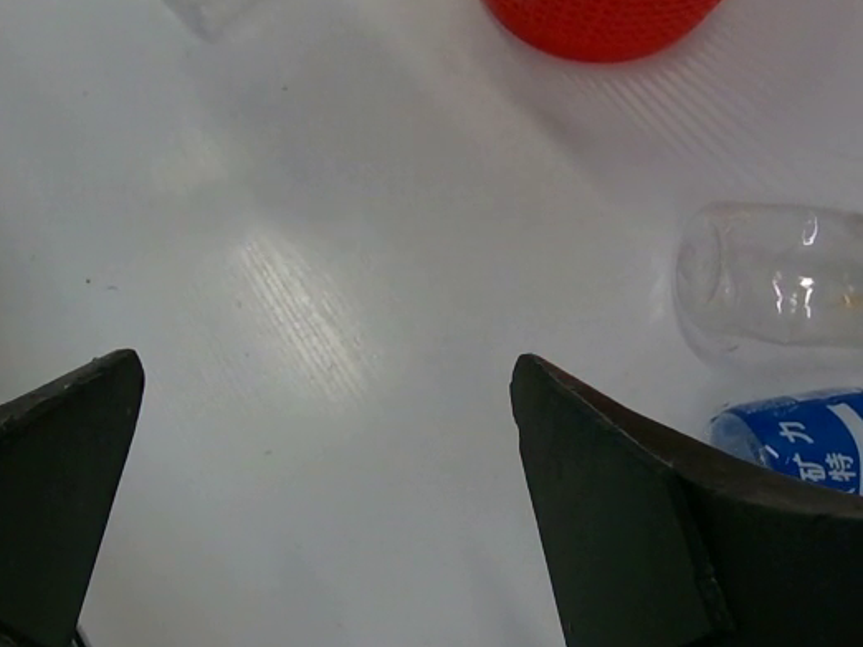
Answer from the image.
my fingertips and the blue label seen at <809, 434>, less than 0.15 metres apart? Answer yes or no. no
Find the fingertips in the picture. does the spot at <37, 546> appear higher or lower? lower
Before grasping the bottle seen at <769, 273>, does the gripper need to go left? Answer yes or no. no
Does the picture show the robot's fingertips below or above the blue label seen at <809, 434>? above
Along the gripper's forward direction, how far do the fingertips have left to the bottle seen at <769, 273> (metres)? 0.183 metres
